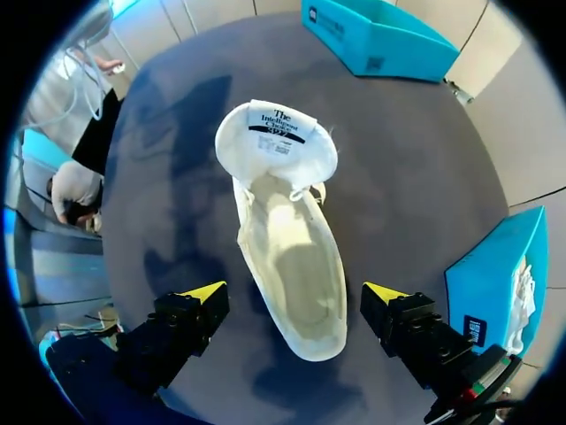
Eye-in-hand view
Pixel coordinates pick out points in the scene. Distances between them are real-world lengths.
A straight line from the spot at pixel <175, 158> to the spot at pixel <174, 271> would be 19 cm long.
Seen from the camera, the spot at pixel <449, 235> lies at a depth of 24 cm.
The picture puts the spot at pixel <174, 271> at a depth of 24 cm.
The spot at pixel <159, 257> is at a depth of 24 cm.
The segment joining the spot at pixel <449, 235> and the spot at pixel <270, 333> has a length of 32 cm.
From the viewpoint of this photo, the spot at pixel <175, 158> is 27 cm away.
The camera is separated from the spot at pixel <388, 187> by 25 cm.
